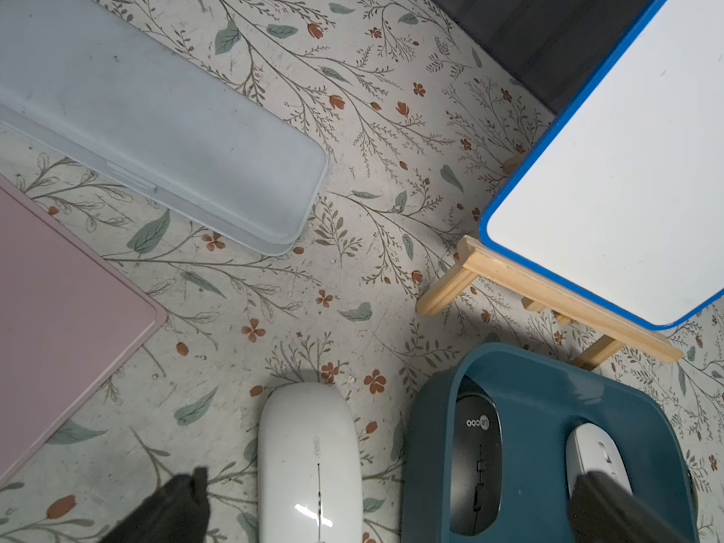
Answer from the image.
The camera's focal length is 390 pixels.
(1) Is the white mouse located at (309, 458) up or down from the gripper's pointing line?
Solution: down
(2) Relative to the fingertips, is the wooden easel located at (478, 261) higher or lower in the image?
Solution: Higher.
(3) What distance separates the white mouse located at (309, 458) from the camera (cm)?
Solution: 21.7
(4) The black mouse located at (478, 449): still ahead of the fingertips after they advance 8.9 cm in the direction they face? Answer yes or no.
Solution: Yes.
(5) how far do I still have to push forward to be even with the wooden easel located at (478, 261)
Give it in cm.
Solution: 16.8
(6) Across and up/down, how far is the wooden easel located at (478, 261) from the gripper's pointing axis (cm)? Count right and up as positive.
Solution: [6.2, -2.1]
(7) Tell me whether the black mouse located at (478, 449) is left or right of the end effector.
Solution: right
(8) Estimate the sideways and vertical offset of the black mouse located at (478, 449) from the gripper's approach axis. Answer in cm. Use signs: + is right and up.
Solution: [6.6, -13.7]
